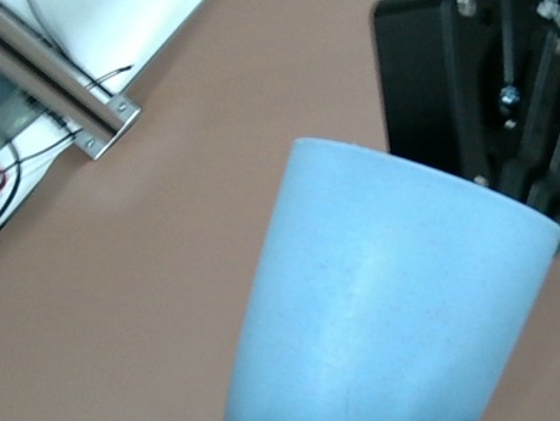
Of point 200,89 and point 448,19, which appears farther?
point 200,89

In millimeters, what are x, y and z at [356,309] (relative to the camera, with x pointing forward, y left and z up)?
(132, -19, -24)

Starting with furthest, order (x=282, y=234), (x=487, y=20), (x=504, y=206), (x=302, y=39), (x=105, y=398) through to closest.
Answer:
(x=302, y=39) → (x=105, y=398) → (x=487, y=20) → (x=282, y=234) → (x=504, y=206)

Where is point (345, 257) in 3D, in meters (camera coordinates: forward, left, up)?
(0.134, -0.016, -0.012)

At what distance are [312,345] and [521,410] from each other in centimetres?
49.4

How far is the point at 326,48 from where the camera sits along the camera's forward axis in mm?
677

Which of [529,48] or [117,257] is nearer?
[529,48]

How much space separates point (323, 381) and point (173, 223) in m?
0.543

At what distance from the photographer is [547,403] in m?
0.530

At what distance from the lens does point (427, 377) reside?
0.435ft

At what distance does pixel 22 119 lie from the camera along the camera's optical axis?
29.07 inches

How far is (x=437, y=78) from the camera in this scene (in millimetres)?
174

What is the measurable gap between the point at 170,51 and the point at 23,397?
1.451 ft

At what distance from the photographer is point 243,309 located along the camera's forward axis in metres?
0.618

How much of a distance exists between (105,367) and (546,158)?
1.852 ft

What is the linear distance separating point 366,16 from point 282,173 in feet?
0.713

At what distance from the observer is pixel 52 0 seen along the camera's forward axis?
0.775 meters

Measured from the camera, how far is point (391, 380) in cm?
13.2

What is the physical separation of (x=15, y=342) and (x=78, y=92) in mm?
295

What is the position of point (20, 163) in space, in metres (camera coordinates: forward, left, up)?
(0.726, 0.318, 0.057)

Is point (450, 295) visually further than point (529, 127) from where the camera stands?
No

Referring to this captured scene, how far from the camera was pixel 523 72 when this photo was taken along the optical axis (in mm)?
186

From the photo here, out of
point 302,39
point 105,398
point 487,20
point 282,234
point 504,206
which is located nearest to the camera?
point 504,206
